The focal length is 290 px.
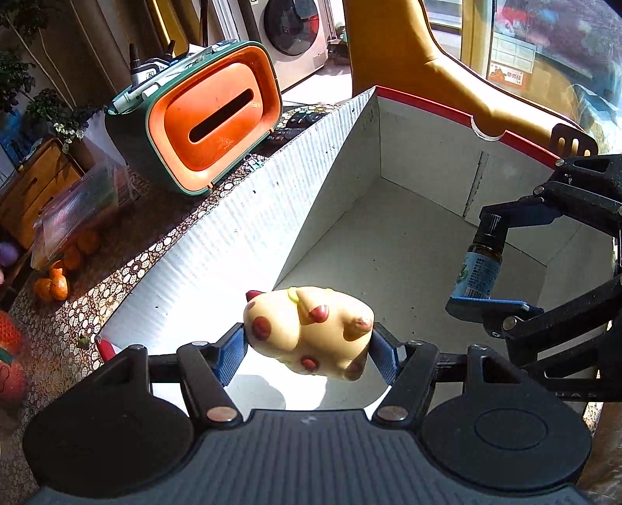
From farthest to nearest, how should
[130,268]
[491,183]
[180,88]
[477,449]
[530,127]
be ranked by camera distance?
[530,127] > [130,268] > [180,88] > [491,183] > [477,449]

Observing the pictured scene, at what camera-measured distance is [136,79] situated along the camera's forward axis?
25.4cm

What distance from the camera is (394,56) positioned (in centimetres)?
42.9

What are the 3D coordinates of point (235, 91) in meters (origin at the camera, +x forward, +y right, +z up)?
(0.290, -0.084, 0.194)

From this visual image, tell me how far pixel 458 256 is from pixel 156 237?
0.329m

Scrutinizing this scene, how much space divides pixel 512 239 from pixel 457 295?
0.129 meters

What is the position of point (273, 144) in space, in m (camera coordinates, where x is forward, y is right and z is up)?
(0.373, -0.047, 0.156)

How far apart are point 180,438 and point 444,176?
26.4cm

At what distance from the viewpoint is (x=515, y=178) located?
178 mm

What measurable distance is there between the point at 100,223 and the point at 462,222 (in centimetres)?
45.1

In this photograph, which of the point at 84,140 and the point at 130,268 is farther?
the point at 84,140

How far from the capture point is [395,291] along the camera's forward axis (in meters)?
0.228

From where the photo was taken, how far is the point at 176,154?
26.6 centimetres

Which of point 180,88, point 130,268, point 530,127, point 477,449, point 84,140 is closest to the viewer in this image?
point 477,449

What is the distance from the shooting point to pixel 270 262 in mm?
225

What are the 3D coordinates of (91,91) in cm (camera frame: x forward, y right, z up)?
(102.7, -114.5, 89.2)

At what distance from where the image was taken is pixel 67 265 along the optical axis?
0.309 metres

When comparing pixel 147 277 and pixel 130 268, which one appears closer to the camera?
pixel 147 277

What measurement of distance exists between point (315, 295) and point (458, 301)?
0.080 metres

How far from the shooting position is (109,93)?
1116 millimetres

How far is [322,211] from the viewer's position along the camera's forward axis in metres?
0.248

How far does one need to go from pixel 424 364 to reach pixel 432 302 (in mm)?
150

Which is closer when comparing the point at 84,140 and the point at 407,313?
the point at 407,313
